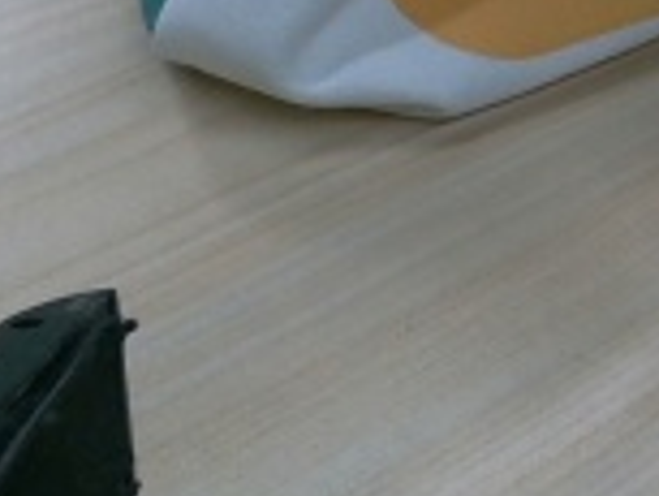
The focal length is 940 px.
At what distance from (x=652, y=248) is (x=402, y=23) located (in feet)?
0.222

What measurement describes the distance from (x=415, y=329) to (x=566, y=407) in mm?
31

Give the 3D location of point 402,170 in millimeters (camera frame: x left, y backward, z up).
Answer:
(-16, -196, 16)

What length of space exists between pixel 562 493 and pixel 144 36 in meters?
0.140

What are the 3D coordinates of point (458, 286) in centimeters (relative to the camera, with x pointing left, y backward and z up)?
(-2.5, -17.7, -0.7)

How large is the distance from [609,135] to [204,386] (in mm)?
102

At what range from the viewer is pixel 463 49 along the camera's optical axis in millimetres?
195

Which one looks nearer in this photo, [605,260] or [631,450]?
[631,450]

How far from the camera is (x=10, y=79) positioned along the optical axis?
21.3 cm

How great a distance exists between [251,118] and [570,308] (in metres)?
0.080

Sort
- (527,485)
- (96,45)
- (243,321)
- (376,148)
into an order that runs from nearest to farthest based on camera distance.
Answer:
(527,485) < (243,321) < (376,148) < (96,45)

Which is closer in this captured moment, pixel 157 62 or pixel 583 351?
pixel 583 351

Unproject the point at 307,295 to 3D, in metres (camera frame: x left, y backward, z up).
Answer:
(0.004, -0.176, -0.009)

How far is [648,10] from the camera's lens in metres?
0.200

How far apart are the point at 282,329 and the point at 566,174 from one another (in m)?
0.069

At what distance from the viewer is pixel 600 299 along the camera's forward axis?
0.174 meters

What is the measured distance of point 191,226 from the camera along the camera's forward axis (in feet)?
0.614

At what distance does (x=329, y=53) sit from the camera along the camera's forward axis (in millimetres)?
194

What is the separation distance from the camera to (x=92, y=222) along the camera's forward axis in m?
0.188

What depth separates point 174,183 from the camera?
19.4 cm

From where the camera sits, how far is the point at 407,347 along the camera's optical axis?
16.9cm

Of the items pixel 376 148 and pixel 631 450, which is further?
pixel 376 148

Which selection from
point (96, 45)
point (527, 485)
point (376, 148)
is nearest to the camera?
point (527, 485)
